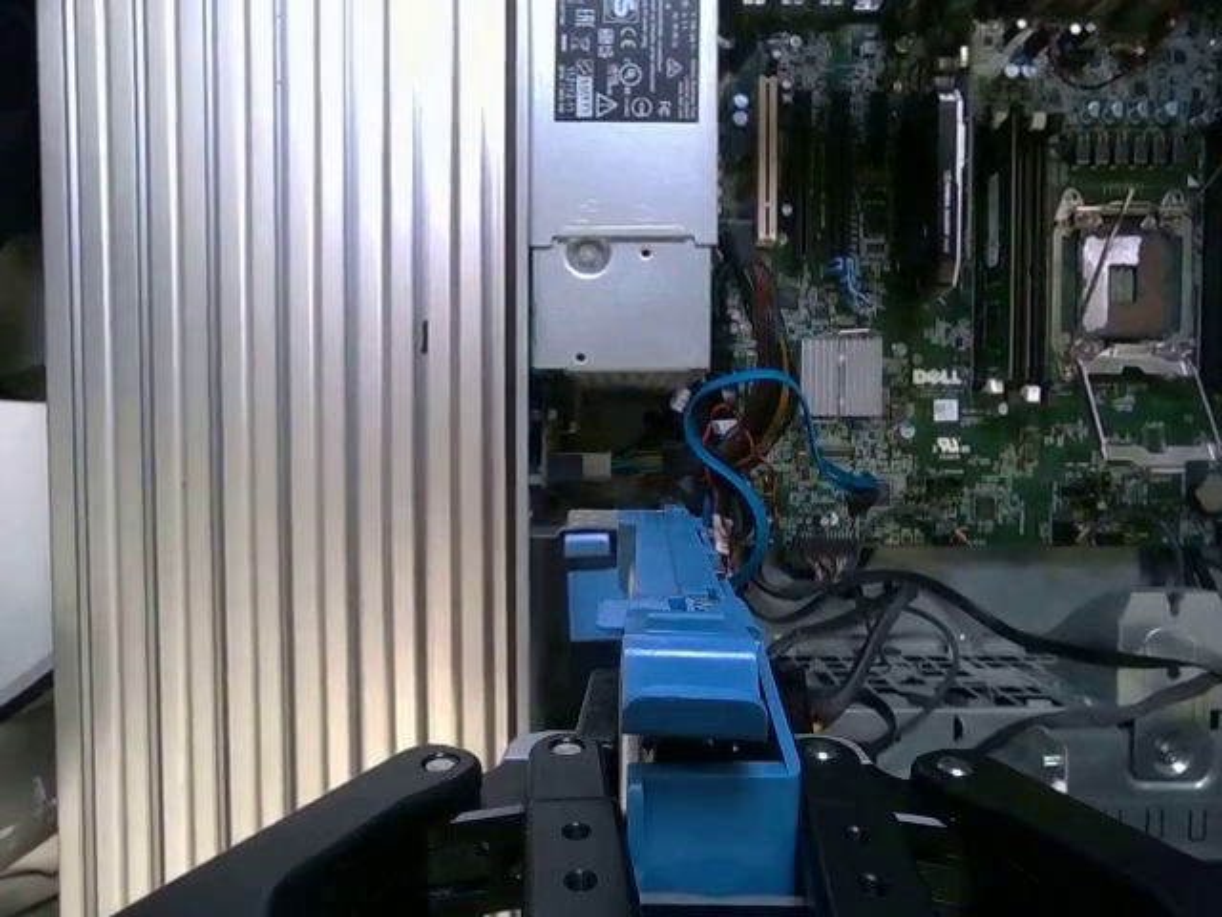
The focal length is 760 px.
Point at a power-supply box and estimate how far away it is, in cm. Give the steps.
Location: (623, 193)
Opposite edges: (533, 186), (716, 186)
Size in pixels = 716 - 533 = 183 px
Actual size ~ 6.4 cm
Depth = focal length * actual size / size in pixels = 760 * 6.4 / 183 = 26.6 cm
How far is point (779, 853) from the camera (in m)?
0.102
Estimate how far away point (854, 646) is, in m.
0.419
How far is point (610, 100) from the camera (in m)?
0.262
